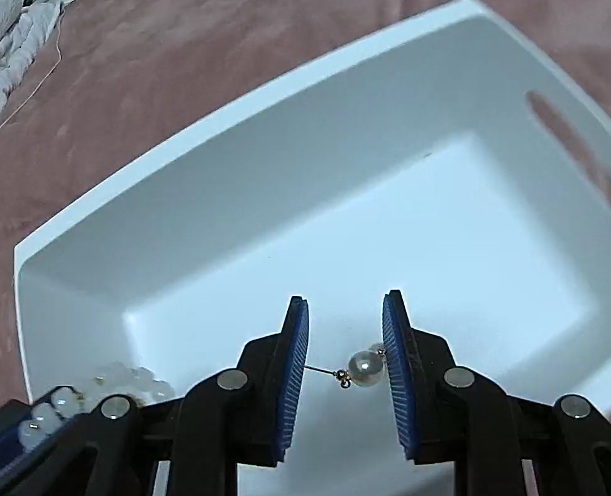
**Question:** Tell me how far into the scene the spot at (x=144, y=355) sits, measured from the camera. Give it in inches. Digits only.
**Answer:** 9.7

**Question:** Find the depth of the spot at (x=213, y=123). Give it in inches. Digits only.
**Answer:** 6.4

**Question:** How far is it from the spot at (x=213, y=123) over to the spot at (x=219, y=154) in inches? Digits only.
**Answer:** 0.6

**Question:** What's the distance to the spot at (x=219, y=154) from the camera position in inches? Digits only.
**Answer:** 6.8

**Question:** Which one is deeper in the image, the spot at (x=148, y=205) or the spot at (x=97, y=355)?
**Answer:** spot at (x=97, y=355)

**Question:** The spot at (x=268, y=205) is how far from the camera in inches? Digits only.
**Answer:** 8.8

